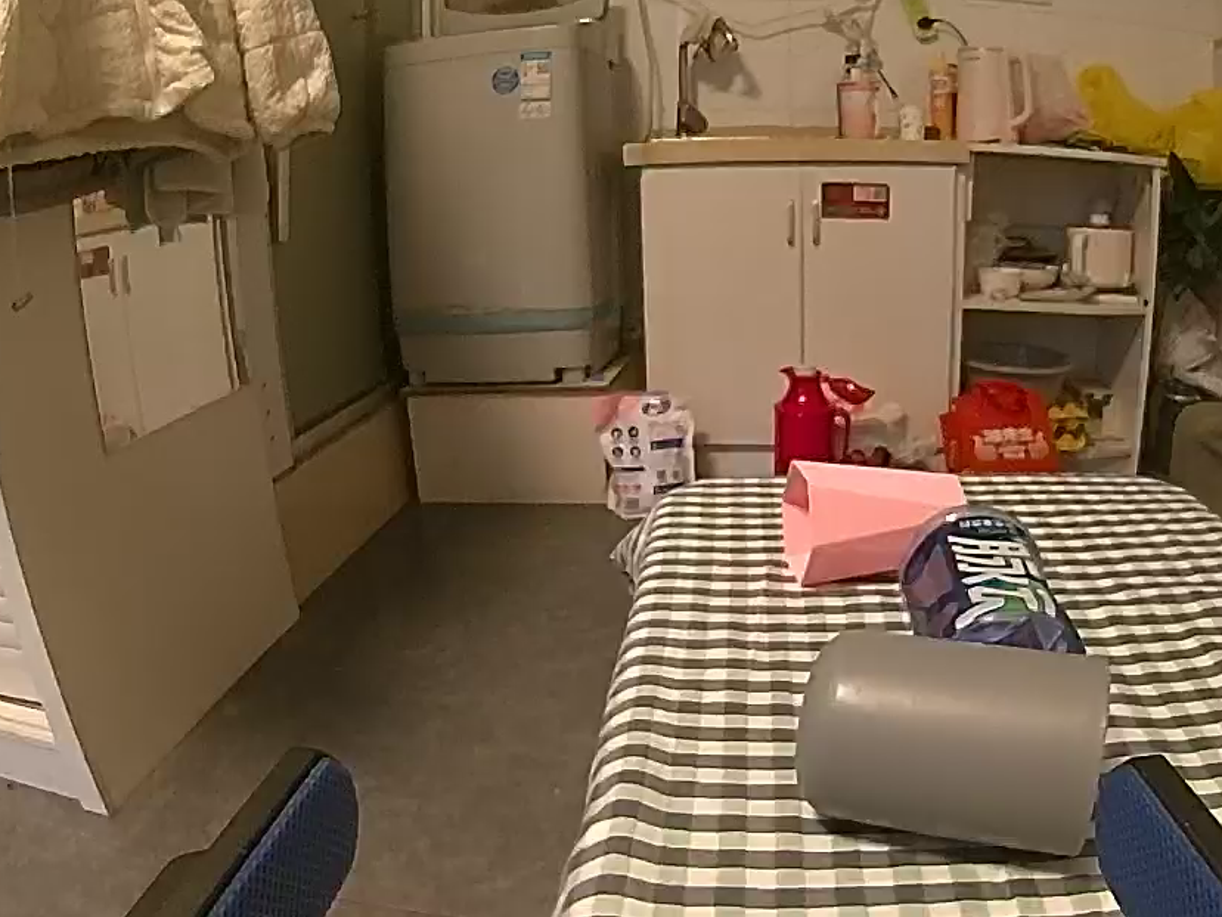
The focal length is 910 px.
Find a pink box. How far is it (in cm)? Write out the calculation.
Position in the image: (850, 520)
Endpoints: (868, 576), (877, 469)
Span in the image = sqrt((877 - 868)**2 + (576 - 469)**2) = 107 px
True span ~ 5.9 cm
Depth = focal length * true span / span in the image = 910 * 5.9 / 107 = 50.2 cm
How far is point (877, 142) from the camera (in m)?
1.822
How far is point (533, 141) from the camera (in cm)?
176.1
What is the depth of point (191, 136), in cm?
88.1
